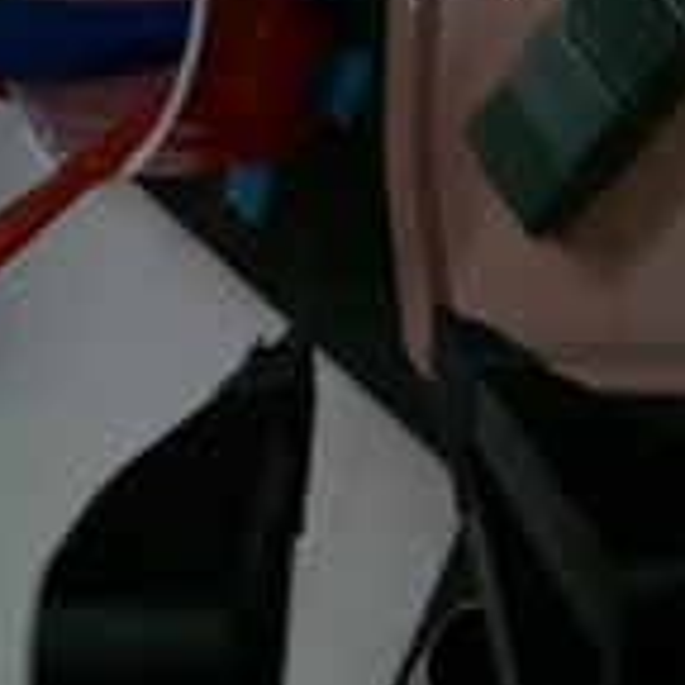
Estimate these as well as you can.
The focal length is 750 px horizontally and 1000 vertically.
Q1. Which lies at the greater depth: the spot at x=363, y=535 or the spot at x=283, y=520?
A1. spot at x=363, y=535

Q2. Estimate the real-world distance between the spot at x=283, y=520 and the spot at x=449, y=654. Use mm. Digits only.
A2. 188

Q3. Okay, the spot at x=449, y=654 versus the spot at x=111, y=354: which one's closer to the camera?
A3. spot at x=449, y=654

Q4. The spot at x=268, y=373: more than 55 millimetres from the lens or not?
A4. yep

